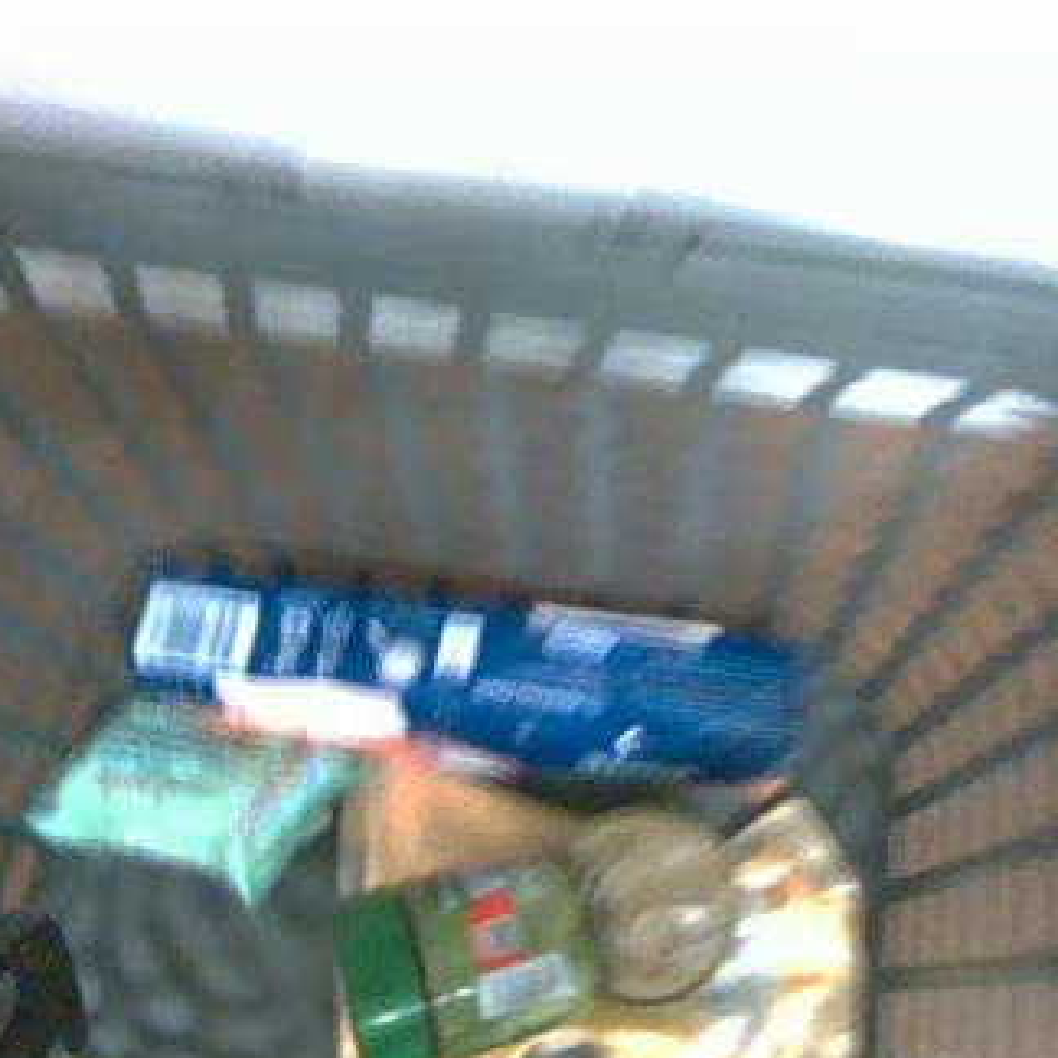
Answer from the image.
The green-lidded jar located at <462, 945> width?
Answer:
~91 mm
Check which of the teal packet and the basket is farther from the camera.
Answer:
the teal packet
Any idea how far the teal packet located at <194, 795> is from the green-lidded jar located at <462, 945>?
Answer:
~129 mm
